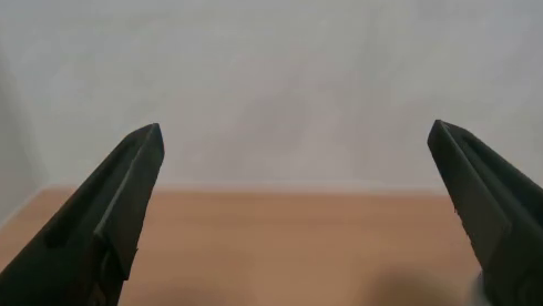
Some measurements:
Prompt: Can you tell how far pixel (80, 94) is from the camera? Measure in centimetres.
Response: Approximately 81.0 centimetres.

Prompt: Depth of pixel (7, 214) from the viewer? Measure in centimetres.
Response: Somewhere near 75.8 centimetres.

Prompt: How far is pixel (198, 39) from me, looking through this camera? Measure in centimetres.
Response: About 72.0 centimetres from the camera.

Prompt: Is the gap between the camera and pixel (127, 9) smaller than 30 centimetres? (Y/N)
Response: N

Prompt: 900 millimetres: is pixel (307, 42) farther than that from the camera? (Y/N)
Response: N

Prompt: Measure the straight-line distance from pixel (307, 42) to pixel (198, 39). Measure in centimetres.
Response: 21.6 centimetres

